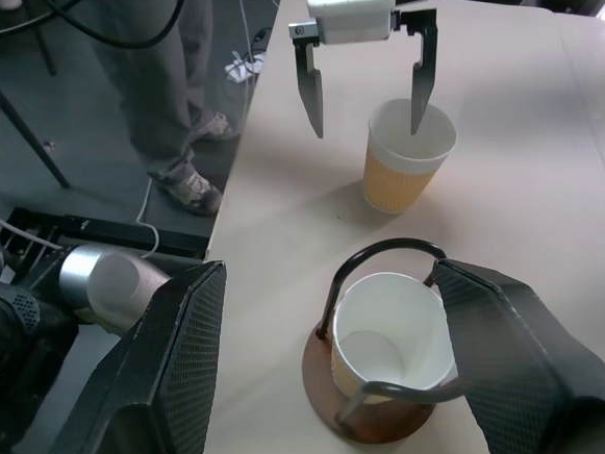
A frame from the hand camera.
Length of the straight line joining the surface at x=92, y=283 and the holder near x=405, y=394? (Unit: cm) It comes to 32.2 centimeters.
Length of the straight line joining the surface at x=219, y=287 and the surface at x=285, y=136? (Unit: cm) It comes to 36.1 centimeters.
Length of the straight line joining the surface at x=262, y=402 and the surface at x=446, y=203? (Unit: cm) It comes to 25.1 centimeters.
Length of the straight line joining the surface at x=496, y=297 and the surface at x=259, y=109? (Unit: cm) It comes to 41.6 centimeters.
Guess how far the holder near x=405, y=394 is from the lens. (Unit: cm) 19.6 centimeters.
